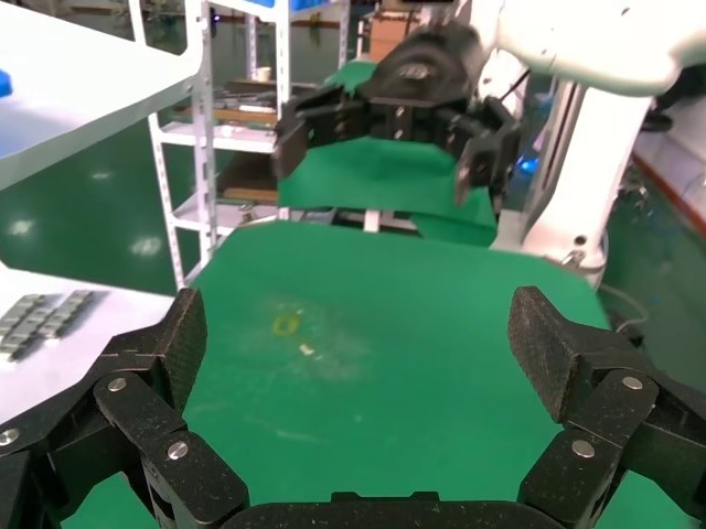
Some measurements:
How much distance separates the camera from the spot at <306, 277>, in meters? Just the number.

0.741

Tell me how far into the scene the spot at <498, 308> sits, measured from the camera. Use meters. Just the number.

0.723

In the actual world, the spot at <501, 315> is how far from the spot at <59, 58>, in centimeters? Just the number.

66.3

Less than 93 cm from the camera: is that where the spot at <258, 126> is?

no

